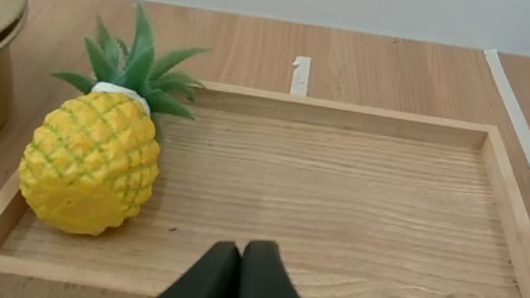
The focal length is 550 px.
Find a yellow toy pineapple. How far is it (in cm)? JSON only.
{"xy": [88, 169], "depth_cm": 22.5}
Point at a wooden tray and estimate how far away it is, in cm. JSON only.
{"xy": [393, 211], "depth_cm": 29.7}
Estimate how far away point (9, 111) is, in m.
0.326
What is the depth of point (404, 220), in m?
0.293
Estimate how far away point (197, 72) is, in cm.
40.0
